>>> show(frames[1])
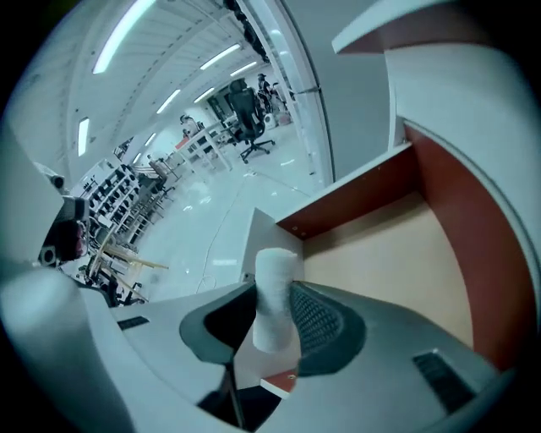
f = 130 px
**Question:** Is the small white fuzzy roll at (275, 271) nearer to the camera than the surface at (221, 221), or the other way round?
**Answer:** The small white fuzzy roll at (275, 271).

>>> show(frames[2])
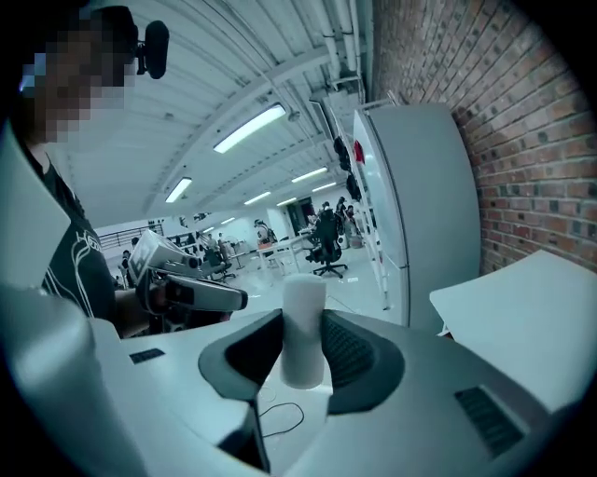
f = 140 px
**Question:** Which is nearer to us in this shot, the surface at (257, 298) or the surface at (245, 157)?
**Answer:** The surface at (257, 298).

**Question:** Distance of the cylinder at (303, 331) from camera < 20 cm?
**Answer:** Yes.

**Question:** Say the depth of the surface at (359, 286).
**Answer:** 189.6 cm.

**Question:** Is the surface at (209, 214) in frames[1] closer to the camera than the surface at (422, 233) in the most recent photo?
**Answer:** No.

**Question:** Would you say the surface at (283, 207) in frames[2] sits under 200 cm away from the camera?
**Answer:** No.

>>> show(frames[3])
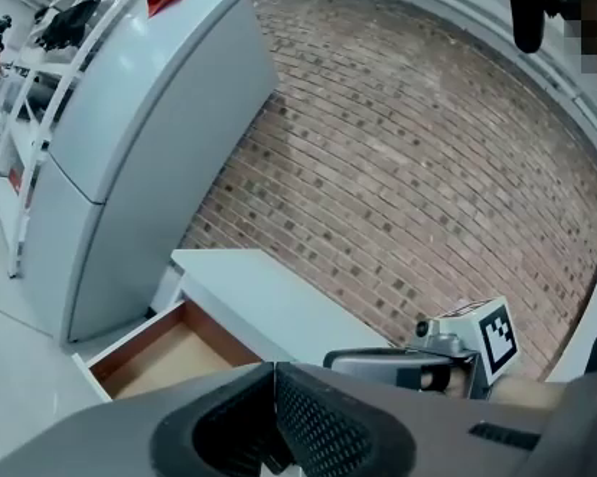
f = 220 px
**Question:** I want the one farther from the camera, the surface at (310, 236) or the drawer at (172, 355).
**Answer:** The surface at (310, 236).

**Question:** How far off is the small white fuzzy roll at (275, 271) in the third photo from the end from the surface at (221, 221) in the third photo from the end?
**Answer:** 146.1 cm.

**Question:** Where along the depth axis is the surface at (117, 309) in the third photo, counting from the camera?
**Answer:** 82.9 cm.

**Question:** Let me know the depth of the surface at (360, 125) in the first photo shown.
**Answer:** 41.3 cm.

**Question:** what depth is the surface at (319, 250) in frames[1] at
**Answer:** 30.5 cm.

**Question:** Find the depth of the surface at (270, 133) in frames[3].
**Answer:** 108.8 cm.

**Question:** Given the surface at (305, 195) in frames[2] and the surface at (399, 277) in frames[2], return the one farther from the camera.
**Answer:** The surface at (305, 195) in frames[2].

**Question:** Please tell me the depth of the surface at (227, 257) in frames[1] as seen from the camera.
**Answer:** 108.3 cm.

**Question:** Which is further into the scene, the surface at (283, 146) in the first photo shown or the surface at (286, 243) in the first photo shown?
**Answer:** The surface at (283, 146) in the first photo shown.

